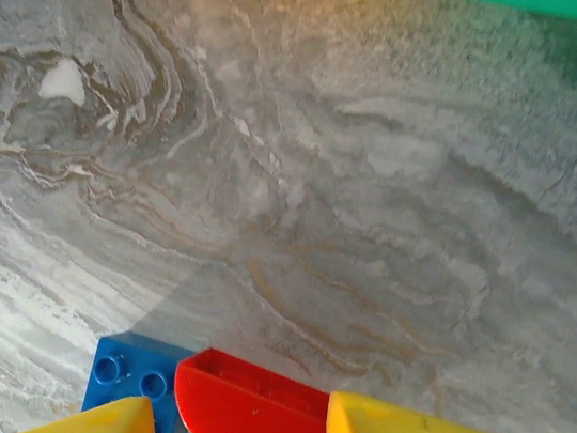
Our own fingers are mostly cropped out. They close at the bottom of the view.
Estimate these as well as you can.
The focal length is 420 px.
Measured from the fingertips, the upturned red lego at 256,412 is 1.2 centimetres away.
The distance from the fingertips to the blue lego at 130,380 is 5.1 centimetres.
